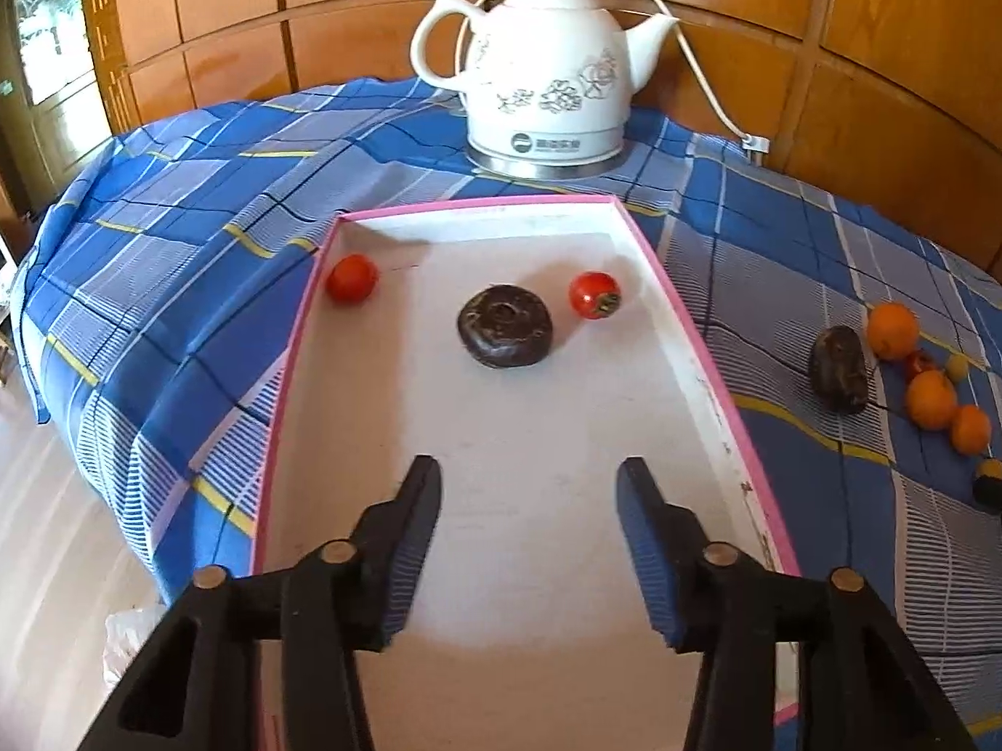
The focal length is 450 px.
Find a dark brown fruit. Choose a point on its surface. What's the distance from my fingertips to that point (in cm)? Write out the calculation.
Where the fingertips would meet: pixel (525, 465), depth ≈ 13.1 cm
Dark brown fruit: pixel (506, 325), depth ≈ 20.7 cm
Forward = object depth − fingertip depth = 20.7 − 13.1 = 7.6 cm
Right of the fingertips ≈ -0.9 cm
Down from the fingertips ≈ -4.6 cm
Total distance = √(forward² + right² + down²) = √(7.6² + (-0.9)² + (-4.6)²) = 8.9 cm
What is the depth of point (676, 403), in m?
0.205
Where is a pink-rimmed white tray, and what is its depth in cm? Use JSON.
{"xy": [639, 364], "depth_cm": 22.1}
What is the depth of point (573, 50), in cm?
28.6
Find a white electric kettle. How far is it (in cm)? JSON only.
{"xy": [546, 76], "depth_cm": 29.7}
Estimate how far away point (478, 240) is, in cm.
29.0
